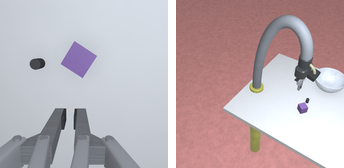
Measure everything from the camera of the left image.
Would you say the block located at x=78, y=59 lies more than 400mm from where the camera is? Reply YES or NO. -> NO
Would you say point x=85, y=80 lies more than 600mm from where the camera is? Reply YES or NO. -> NO
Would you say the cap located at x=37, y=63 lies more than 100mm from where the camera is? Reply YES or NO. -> YES
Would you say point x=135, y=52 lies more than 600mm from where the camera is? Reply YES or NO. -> NO
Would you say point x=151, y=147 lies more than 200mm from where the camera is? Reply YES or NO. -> YES
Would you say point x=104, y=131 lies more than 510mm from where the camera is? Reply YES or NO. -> NO
